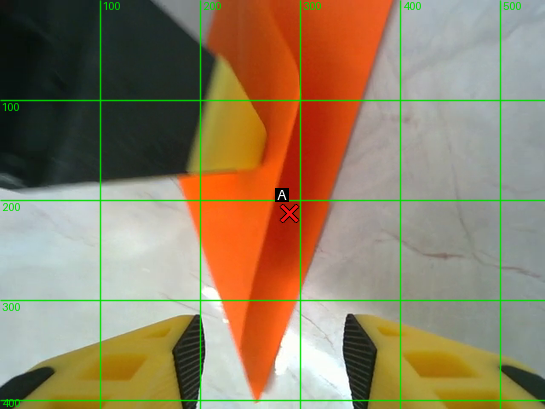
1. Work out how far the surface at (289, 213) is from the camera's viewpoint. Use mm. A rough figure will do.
148 mm.
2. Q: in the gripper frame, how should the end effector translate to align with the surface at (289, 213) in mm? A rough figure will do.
Right: 8 mm, up: 4 mm.
